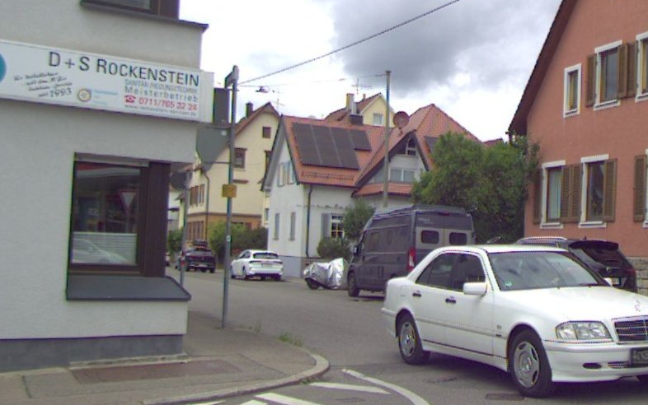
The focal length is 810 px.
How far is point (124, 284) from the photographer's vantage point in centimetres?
995

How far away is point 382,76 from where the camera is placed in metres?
33.1

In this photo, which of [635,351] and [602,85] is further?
[602,85]

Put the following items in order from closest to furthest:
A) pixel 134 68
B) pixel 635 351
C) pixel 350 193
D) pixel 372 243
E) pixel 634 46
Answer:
pixel 635 351
pixel 134 68
pixel 634 46
pixel 372 243
pixel 350 193

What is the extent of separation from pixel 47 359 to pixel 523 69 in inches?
648

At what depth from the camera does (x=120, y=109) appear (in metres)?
9.68

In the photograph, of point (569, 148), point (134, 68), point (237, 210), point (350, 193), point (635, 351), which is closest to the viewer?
point (635, 351)

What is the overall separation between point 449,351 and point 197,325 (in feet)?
19.5

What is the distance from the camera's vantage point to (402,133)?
46187 millimetres

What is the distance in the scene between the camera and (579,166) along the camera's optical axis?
2079 centimetres

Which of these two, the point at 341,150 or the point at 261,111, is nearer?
the point at 341,150

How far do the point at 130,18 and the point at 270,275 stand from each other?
30.7 meters

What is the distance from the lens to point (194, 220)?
244 ft

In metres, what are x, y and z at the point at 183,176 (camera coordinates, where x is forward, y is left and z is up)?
(18.35, 3.02, 0.55)

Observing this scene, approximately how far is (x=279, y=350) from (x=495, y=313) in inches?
140

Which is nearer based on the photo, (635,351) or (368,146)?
(635,351)

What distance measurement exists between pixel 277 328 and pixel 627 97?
10328mm

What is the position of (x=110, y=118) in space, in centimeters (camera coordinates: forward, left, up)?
(981, 242, 93)

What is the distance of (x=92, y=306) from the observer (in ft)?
31.8

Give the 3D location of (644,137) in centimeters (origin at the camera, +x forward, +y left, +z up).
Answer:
(1832, -752, 148)

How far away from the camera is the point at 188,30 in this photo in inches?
401

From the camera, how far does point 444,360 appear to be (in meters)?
9.88

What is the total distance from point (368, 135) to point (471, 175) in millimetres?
24486
